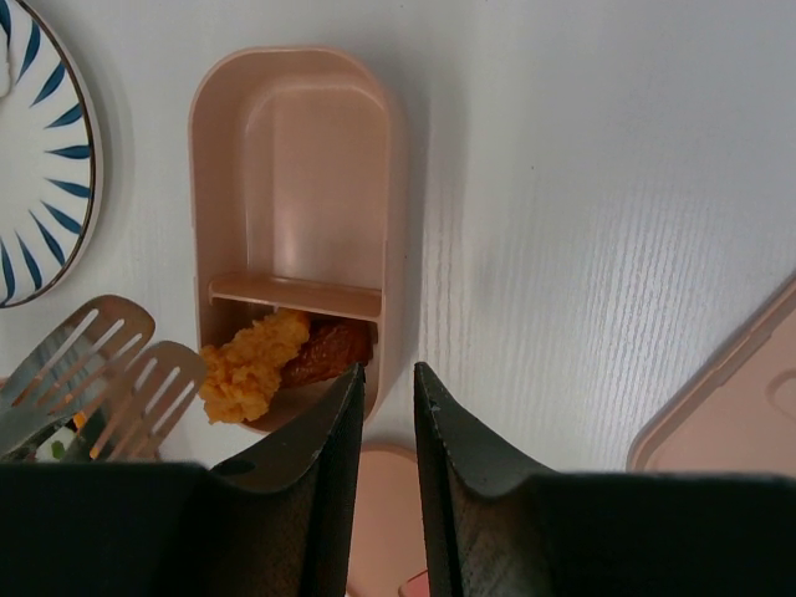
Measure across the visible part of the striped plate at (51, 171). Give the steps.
Physical size ≈ 15.3 cm
Edge pixels: (50, 30), (50, 289)
Size in the image = 289 − 30 = 259 px
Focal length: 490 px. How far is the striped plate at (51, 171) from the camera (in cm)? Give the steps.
Distance from the camera = focal length × physical size ÷ size in the image = 490 × 15.3 ÷ 259 = 28.9 cm
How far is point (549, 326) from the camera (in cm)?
24.9
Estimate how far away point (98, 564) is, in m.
0.03
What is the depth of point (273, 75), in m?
0.25
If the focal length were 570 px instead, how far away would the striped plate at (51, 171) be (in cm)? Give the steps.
Distance from the camera = focal length × physical size ÷ size in the image = 570 × 15.3 ÷ 259 = 33.7 cm
